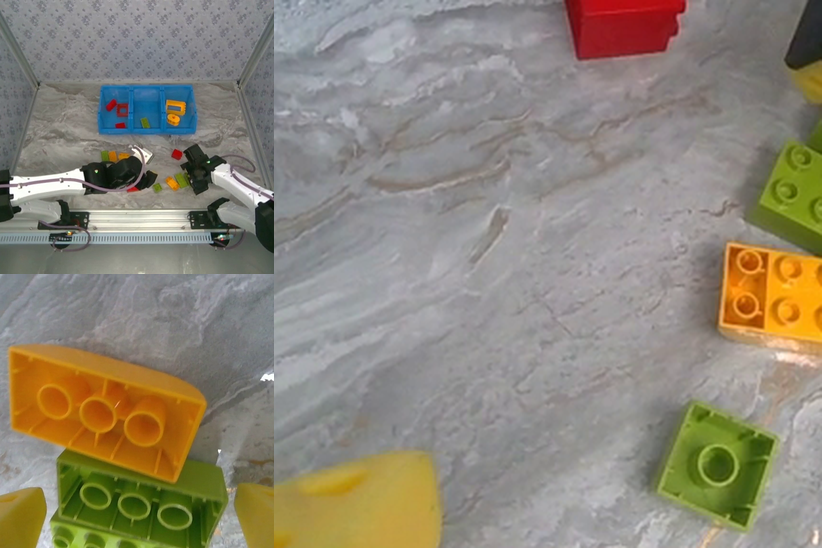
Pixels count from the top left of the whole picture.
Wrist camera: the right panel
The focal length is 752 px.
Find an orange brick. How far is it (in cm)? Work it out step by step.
Position in the image: (807, 300)
Opposite edges: (799, 348), (815, 257)
Span in the image = sqrt((815 - 799)^2 + (348 - 257)^2) = 92 px
Physical span: about 3.3 cm
Depth = focal length * physical span / span in the image = 752 * 3.3 / 92 = 27.0 cm
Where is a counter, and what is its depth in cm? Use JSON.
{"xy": [423, 194], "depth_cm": 27.8}
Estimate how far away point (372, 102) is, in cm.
28.8
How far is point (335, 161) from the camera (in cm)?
27.7
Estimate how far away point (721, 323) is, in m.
0.26
